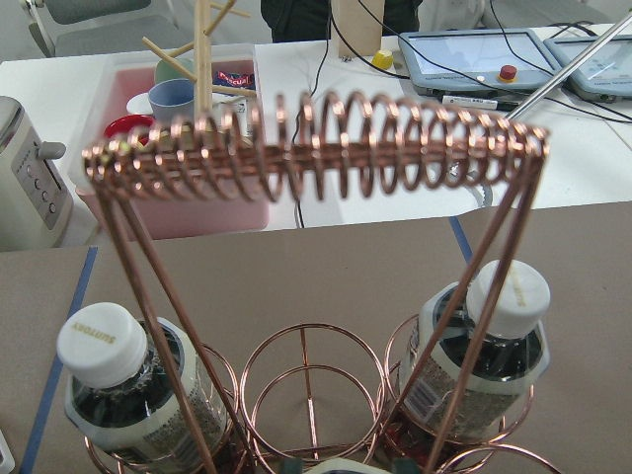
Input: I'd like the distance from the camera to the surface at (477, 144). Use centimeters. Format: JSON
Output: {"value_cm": 8.9}
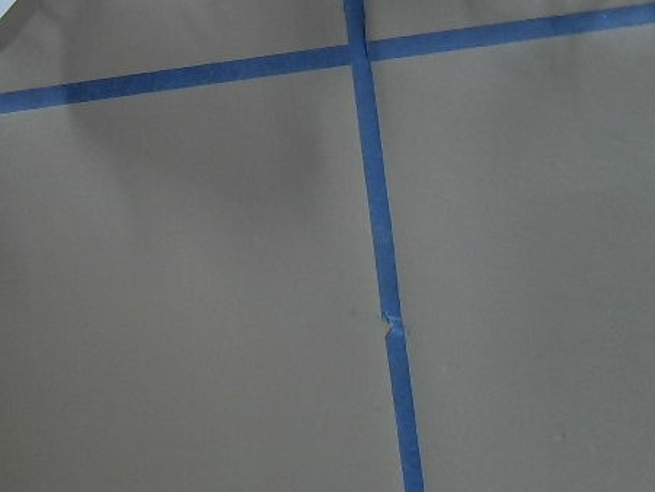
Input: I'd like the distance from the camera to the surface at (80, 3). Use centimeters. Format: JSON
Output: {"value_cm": 33.0}
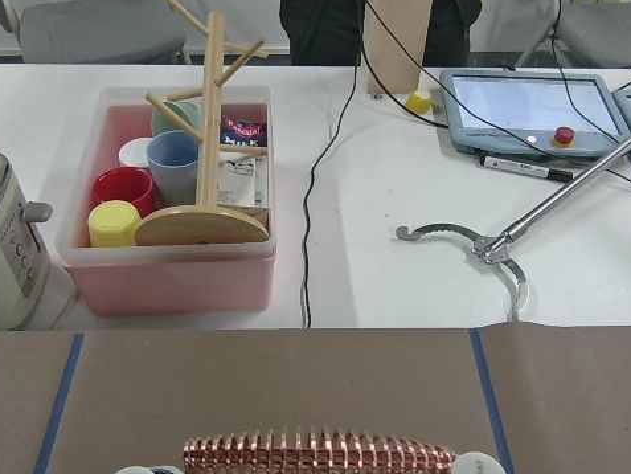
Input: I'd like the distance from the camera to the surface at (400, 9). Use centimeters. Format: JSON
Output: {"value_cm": 100.5}
